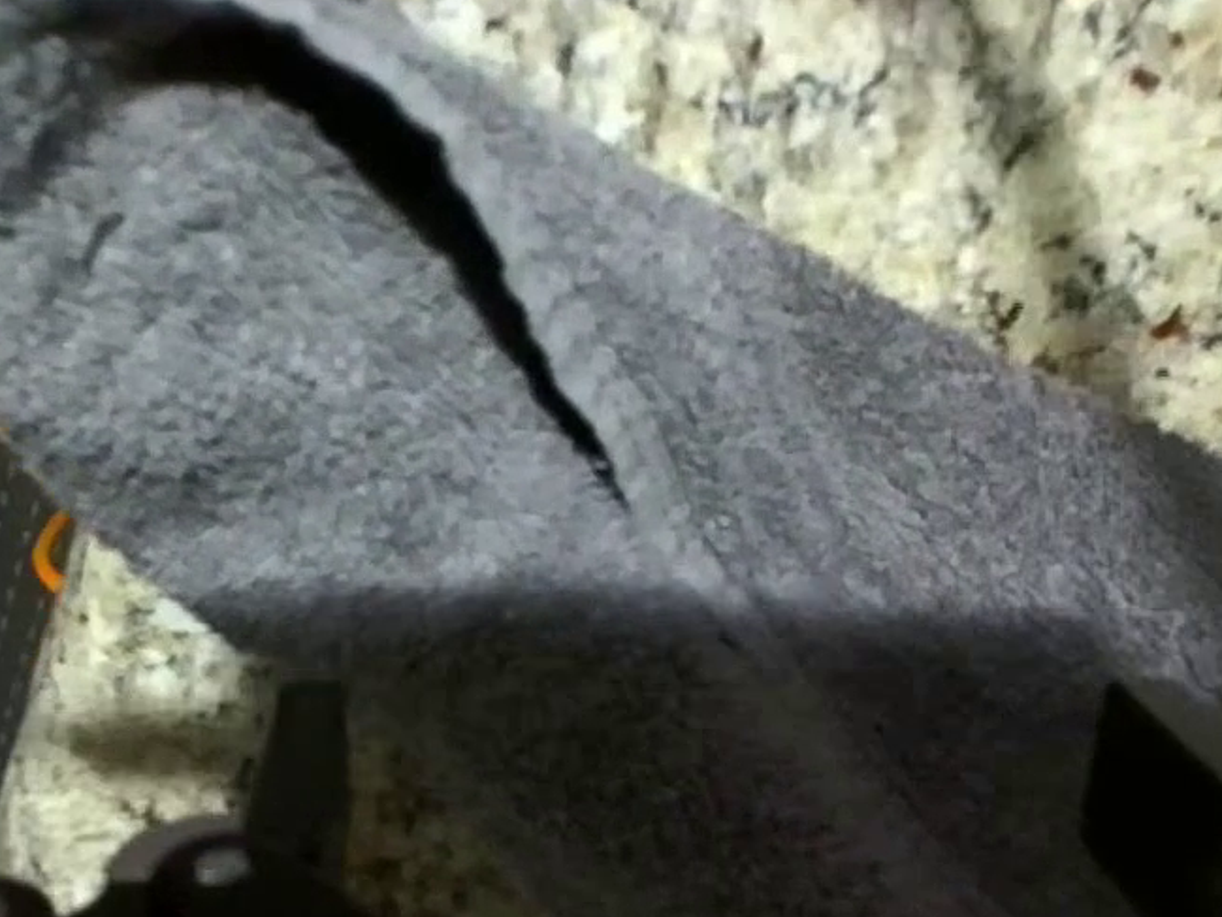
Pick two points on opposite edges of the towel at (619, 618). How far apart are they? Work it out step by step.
Actual span ~ 10.6 cm
Opposite edges: (497, 850), (812, 254)
Span in pixels = sqrt((812 - 497)**2 + (850 - 254)**2) = 674 px
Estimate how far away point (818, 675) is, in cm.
22.1
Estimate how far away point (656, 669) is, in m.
0.190
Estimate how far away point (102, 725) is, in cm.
27.1
